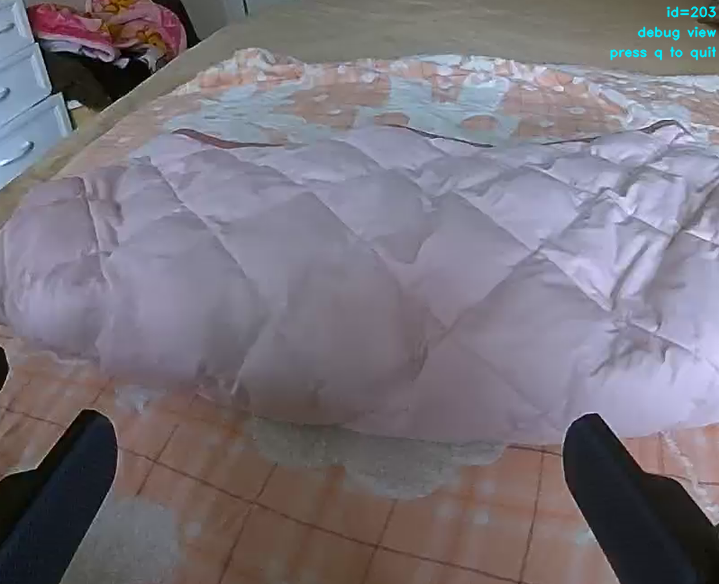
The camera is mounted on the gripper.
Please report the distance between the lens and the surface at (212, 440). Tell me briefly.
About 34.7cm from the camera.

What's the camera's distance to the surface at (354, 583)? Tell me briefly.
Around 26.4cm.

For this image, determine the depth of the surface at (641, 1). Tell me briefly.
Roughly 135.9cm from the viewpoint.

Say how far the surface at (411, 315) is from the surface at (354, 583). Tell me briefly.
14.7cm or so.

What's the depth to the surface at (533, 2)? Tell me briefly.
Estimated at 135.0cm.

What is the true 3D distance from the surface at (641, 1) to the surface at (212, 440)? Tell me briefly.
approx 170.5cm

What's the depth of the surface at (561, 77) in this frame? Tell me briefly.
About 76.1cm from the camera.

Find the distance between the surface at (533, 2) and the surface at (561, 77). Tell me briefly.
78.5cm or so.

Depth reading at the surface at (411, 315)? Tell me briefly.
29.0cm.

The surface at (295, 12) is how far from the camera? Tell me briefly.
152.1cm, roughly.

